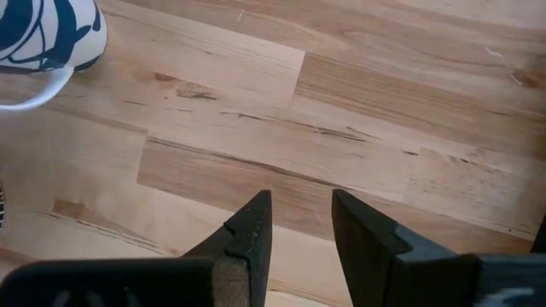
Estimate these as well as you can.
Q: After spinning the image a half circle, would the blue-patterned mug at pixel (54, 34) lie right or left of centre?
a: left
b: right
A: b
Q: Would a gripper entering from the left border of the photo reach the white handle at pixel (61, 75) sooner than one entering from the right border?
a: no
b: yes
A: b
